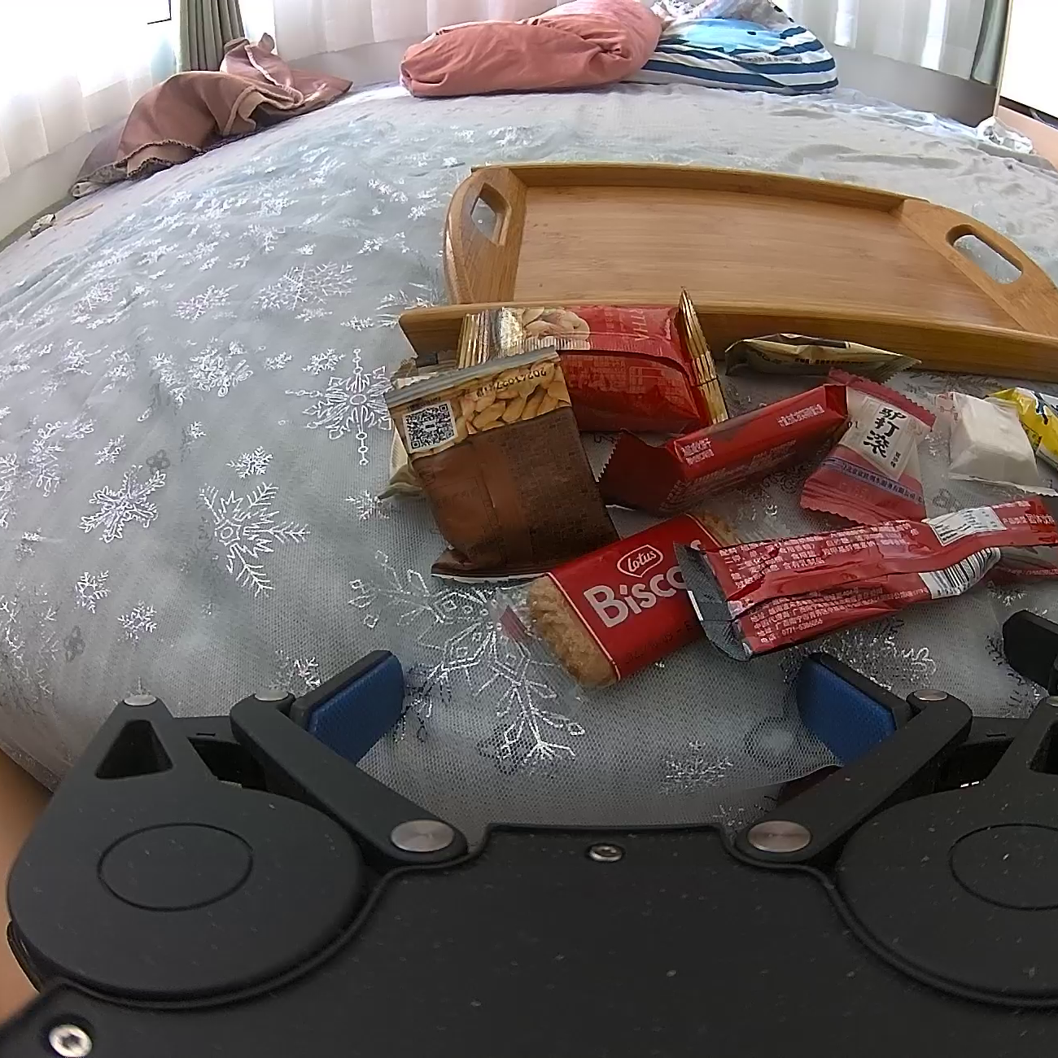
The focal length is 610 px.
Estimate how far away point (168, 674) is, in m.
0.136
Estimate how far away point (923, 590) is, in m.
0.149
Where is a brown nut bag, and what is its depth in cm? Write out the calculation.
Position in the image: (492, 442)
Edge pixels: (424, 491), (582, 448)
Span in the image = √((582 - 424)² + (491 - 448)²) = 164 px
True span ≈ 4.6 cm
Distance from the camera = focal length × true span / span in the image = 610 × 4.6 / 164 = 17.1 cm
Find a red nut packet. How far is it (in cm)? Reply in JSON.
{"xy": [659, 479], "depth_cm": 16.8}
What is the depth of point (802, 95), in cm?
108.2
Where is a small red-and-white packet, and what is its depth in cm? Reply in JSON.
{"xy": [763, 596], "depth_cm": 14.7}
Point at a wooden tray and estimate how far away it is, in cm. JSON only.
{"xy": [601, 233], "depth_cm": 33.3}
